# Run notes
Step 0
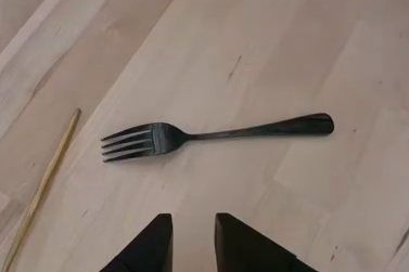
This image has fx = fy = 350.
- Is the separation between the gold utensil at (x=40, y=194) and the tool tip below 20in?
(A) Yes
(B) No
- A
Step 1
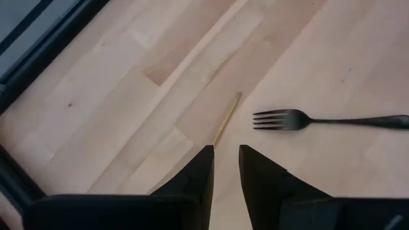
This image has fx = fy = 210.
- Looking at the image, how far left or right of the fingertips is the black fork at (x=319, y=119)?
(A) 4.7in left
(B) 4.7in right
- B
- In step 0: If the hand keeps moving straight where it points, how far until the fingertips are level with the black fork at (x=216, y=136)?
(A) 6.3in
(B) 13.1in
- A
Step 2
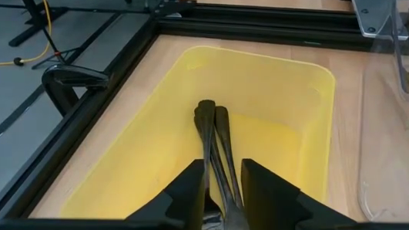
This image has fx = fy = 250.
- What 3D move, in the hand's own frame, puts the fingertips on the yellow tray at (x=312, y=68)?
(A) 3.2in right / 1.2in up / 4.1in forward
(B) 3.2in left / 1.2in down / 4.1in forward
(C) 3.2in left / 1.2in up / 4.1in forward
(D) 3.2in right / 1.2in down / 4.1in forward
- A
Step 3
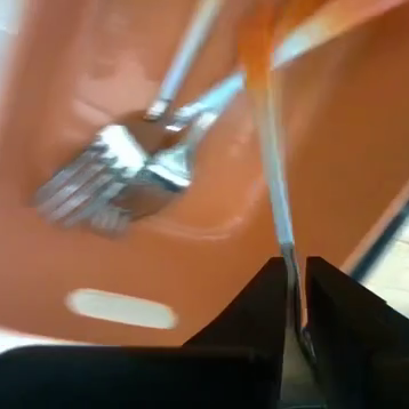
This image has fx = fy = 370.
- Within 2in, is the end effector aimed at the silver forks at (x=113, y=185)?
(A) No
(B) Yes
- A
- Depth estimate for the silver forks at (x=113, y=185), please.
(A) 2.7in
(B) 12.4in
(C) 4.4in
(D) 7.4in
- D
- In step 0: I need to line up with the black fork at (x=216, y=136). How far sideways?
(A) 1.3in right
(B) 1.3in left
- A
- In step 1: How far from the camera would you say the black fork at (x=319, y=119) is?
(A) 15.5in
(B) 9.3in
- B
